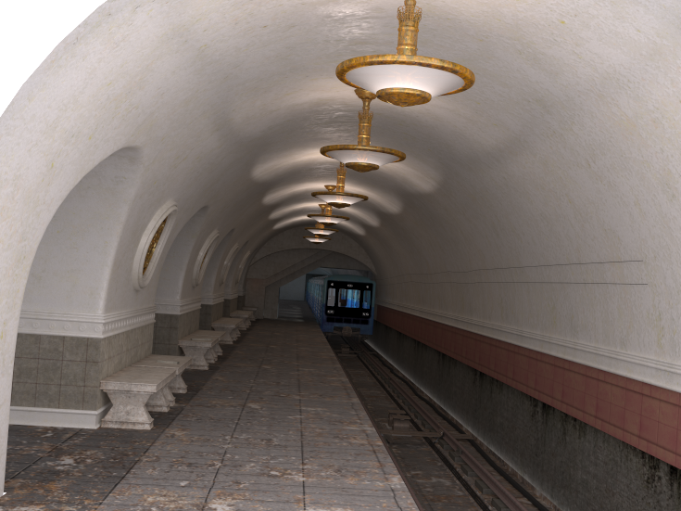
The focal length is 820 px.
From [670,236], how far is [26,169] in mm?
5328

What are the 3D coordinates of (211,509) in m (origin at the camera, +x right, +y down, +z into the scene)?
(-0.96, 1.89, 6.09)

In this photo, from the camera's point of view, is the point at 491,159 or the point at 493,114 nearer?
the point at 493,114

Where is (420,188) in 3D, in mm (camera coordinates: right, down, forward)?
(1488, -1242, 15316)

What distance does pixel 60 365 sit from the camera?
8.87m

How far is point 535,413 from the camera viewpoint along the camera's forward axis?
1199 centimetres

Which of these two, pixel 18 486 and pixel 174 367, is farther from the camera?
pixel 174 367

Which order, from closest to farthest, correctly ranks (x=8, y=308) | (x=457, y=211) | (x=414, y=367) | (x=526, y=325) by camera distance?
1. (x=8, y=308)
2. (x=526, y=325)
3. (x=457, y=211)
4. (x=414, y=367)

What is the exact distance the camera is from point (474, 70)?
7965mm

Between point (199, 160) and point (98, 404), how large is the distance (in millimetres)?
3183

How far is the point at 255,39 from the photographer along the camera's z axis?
22.7 feet

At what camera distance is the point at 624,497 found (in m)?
8.63

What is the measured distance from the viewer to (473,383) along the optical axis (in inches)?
633

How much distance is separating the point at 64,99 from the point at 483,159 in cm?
661

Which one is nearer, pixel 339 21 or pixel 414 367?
pixel 339 21

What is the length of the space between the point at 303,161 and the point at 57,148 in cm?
945

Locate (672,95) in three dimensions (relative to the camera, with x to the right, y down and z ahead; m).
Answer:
(2.42, -1.16, 5.97)

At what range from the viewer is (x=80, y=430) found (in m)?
8.70

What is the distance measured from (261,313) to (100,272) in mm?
26279

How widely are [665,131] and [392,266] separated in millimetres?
21454

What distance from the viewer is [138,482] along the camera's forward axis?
6731 mm

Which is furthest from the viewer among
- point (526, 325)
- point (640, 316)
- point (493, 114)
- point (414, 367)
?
point (414, 367)

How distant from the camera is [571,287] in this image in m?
10.3
